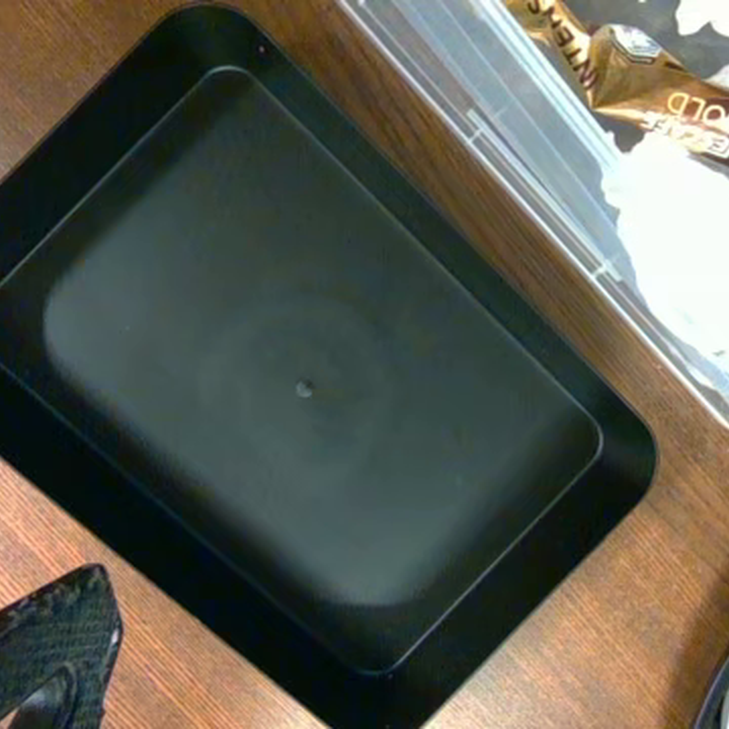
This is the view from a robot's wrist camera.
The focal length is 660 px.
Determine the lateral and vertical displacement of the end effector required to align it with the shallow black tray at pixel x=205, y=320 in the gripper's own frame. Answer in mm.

It's 105 millimetres to the left and 38 millimetres down in the gripper's frame.

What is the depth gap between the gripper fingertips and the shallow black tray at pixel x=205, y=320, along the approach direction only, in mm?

Roughly 200 millimetres.

